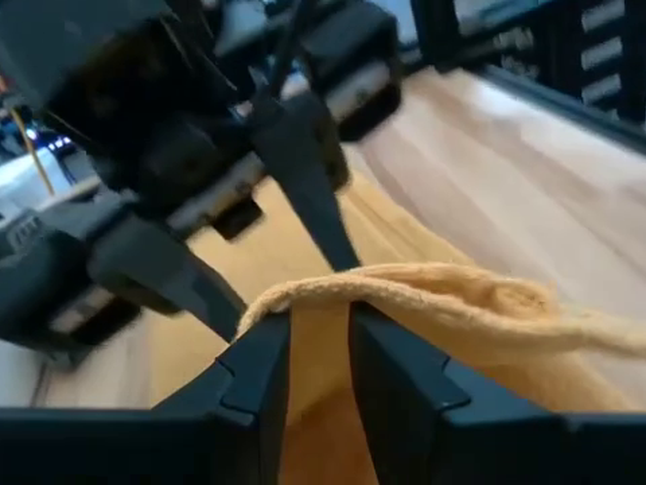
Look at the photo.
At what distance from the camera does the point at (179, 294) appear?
Maybe 15.9 centimetres.
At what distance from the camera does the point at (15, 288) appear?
Maybe 15.3 centimetres.
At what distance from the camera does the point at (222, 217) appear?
Maybe 19.1 centimetres.
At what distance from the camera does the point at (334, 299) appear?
Maybe 10.8 centimetres.
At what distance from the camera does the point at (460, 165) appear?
Maybe 36.3 centimetres.
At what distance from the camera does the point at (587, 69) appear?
Maybe 52.9 centimetres.
